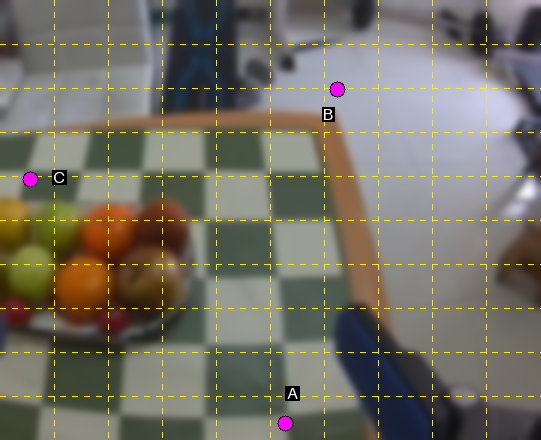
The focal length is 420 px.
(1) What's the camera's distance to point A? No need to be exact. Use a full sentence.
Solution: From the viewpoint of this photo, point A is 375 mm away.
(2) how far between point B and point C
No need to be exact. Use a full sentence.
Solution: Point B and point C sit about 1622 mm from each other.
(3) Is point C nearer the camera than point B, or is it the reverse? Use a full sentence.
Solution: Of the two, point C and point B, the one nearest the camera is point C.
